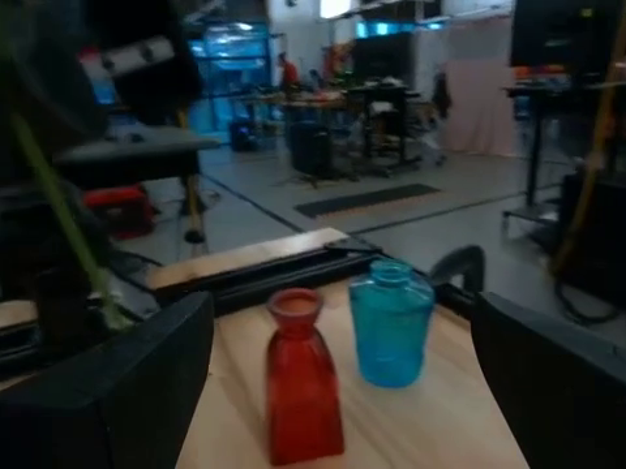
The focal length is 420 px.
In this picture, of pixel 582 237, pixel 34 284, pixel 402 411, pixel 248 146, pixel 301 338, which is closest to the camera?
pixel 301 338

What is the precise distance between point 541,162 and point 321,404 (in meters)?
3.257

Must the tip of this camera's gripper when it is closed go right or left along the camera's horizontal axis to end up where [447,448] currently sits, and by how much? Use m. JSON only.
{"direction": "right", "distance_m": 0.084}

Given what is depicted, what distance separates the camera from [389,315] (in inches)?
12.93

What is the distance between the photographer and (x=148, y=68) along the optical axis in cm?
21.6

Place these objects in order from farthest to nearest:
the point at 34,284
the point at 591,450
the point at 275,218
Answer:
the point at 275,218
the point at 34,284
the point at 591,450

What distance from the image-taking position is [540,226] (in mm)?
2774

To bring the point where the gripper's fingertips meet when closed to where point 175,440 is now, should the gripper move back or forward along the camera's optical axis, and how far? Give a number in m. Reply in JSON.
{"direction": "back", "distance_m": 0.025}

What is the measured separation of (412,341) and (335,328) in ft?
0.364

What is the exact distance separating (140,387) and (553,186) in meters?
3.638

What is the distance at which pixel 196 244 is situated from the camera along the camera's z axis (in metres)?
1.234

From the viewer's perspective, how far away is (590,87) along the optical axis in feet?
7.376

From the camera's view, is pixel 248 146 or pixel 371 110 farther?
pixel 248 146

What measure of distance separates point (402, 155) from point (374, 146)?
378 millimetres

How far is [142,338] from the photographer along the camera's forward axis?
77 millimetres

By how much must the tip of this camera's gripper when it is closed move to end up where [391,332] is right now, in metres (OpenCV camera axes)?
(0.053, 0.058, 0.224)

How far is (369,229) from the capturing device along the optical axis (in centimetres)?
308.6

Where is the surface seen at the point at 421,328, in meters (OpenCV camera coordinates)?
(0.086, 0.075, 0.337)

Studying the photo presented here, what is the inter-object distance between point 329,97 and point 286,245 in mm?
4411

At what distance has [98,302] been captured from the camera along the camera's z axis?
42.2 cm

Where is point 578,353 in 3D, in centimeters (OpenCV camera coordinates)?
(4.5, 2.0, 7.2)

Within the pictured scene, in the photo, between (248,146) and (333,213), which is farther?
(248,146)

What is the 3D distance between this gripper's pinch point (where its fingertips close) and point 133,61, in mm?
179

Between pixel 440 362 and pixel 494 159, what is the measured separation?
5.125 meters

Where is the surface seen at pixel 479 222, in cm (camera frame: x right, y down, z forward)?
(120.7, -9.0, 309.5)

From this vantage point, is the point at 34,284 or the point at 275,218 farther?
the point at 275,218

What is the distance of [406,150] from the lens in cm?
517.1
